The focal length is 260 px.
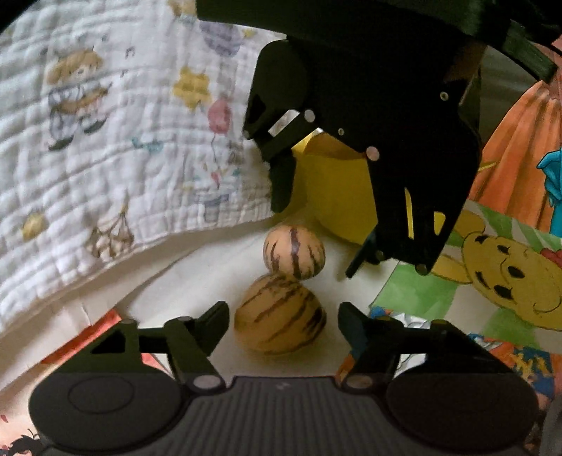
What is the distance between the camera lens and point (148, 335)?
86 mm

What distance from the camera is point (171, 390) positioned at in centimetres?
5.1

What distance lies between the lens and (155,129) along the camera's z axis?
0.434 ft

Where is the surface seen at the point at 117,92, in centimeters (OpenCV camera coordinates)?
(-9.3, -8.4, 10.5)

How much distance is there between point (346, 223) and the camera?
0.23 metres

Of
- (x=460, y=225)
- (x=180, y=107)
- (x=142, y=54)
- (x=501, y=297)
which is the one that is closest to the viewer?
(x=142, y=54)

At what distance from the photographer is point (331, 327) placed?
17.5 cm

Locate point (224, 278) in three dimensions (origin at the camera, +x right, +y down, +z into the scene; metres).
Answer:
(-0.053, 0.031, 0.226)

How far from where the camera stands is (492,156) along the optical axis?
16.10 inches

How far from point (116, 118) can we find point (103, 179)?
3.6cm

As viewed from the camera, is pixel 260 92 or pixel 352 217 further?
pixel 352 217

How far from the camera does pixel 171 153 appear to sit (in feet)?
0.48

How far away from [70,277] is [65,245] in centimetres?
1.9

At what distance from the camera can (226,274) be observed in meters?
0.23

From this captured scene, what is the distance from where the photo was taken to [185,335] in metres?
0.09

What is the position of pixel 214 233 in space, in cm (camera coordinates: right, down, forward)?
(-6.2, -0.8, 22.4)

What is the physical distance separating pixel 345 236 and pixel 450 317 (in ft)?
0.40

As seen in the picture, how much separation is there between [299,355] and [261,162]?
0.16 meters

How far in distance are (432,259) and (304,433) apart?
0.11m

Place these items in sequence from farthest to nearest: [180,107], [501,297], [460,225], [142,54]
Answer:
[460,225] > [501,297] > [180,107] > [142,54]

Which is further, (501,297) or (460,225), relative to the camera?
(460,225)

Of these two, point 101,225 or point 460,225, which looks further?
point 460,225

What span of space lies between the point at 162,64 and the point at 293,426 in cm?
18.0
